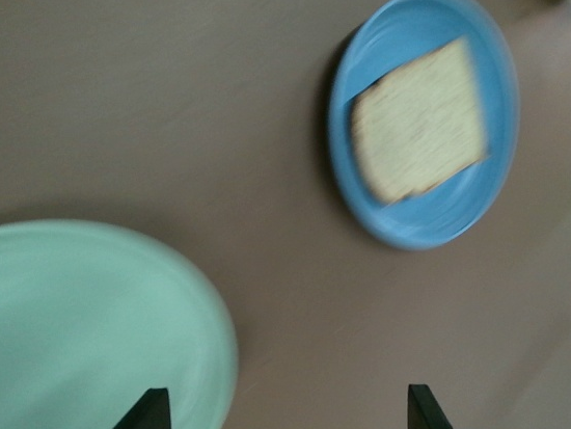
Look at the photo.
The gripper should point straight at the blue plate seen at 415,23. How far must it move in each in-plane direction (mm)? Right: 89 mm; up: 224 mm
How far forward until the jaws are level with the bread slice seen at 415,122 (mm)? 167 mm
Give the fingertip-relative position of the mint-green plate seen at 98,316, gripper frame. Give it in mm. Left: 121 mm; up: 12 mm; forward: 77 mm
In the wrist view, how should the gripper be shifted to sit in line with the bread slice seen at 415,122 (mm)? Right: 88 mm; up: 144 mm
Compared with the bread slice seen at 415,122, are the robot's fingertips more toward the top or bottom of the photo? Bottom
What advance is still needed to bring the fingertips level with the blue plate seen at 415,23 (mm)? 177 mm
